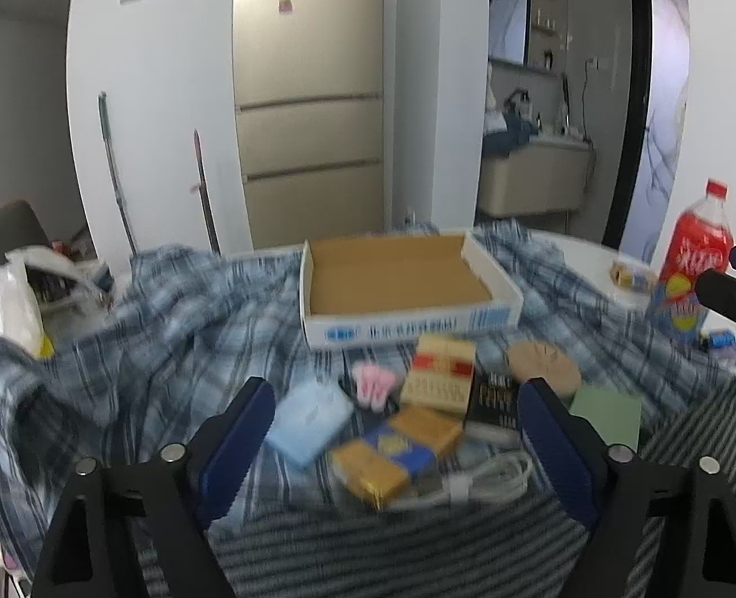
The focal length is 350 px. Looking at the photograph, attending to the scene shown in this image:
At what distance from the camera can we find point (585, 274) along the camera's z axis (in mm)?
487

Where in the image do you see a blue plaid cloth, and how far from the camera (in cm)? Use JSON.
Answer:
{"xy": [182, 323], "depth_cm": 37.2}

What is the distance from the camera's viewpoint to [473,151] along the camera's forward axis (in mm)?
1395

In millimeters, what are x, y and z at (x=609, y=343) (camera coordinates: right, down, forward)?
(271, 54, 322)

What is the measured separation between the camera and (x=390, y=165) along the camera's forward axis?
1780mm

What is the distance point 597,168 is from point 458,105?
3.827ft

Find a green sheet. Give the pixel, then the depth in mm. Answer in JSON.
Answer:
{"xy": [609, 414], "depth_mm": 239}

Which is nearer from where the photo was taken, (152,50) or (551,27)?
(152,50)

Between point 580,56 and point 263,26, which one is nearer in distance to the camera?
point 263,26

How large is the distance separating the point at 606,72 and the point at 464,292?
2102mm

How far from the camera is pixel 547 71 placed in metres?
1.643

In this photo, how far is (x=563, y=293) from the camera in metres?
0.392

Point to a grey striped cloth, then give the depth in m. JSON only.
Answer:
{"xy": [397, 555], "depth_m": 0.161}

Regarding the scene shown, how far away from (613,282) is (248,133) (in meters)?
1.123

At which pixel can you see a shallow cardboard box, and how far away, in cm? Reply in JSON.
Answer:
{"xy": [403, 284], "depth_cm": 46.4}

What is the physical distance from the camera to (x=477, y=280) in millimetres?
467

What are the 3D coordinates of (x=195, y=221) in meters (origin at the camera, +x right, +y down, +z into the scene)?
(-0.884, -0.381, 1.587)

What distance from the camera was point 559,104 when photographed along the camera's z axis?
1.785m

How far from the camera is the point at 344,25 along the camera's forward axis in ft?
2.966

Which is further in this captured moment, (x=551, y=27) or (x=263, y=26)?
(x=551, y=27)

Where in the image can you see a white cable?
(488, 481)

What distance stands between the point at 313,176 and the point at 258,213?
242mm

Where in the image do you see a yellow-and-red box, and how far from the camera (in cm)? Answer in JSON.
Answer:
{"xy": [440, 377], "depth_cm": 29.3}
